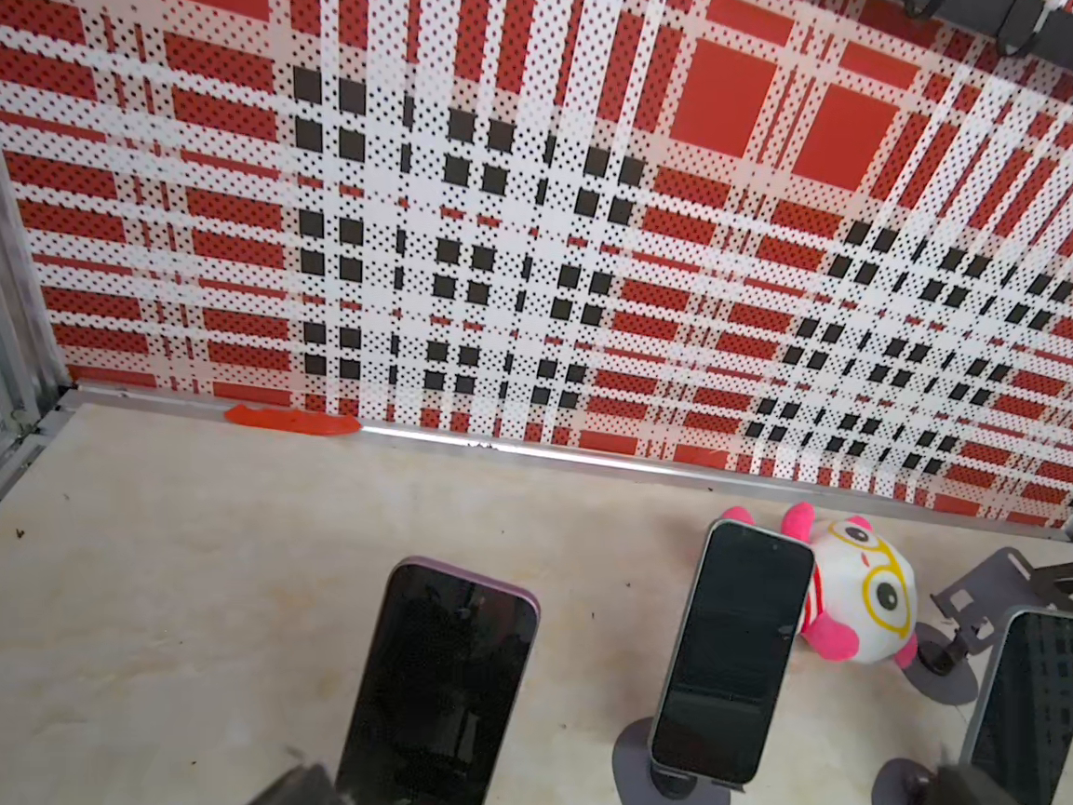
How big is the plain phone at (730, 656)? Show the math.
True size ~ 14.7 cm
Edges: (696, 775), (767, 530)
Size in the image = sqrt((767 - 696)**2 + (775 - 530)**2) = 255 px
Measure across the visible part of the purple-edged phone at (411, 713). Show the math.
True size ~ 7.0 cm
Edges: (357, 697), (502, 741)
Size in the image = sqrt((502 - 357)**2 + (741 - 697)**2) = 152 px
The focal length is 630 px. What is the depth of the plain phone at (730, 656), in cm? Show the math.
Distance = focal length * true size / size in the image = 630 * 14.7 / 255 = 36.3 cm
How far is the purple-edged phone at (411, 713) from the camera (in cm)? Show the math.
Distance = focal length * true size / size in the image = 630 * 7.0 / 152 = 29.0 cm
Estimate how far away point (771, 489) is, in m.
0.758
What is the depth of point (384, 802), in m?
0.302
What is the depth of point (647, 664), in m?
0.502
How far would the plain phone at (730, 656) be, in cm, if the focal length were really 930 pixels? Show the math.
Distance = focal length * true size / size in the image = 930 * 14.7 / 255 = 53.6 cm
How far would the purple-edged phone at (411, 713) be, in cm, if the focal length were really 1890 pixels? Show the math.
Distance = focal length * true size / size in the image = 1890 * 7.0 / 152 = 87.0 cm
